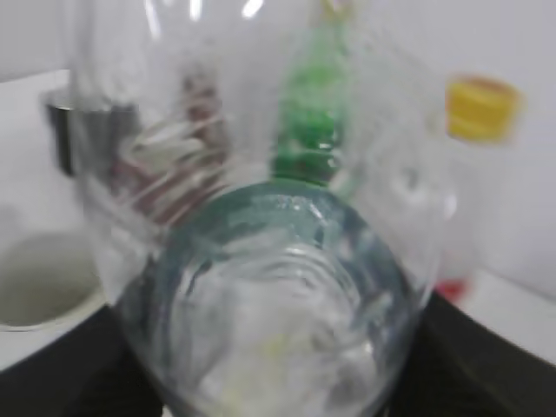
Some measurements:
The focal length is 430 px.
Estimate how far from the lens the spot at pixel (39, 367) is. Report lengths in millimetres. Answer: I'd estimate 68 mm.
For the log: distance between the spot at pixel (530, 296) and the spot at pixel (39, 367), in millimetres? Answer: It comes to 401 mm.
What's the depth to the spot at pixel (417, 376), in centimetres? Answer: 7.6 cm, roughly.
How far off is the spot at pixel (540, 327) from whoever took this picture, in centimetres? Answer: That's 34.3 cm.
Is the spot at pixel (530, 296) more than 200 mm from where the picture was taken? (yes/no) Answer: yes
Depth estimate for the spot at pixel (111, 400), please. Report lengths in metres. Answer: 0.063 m, roughly.
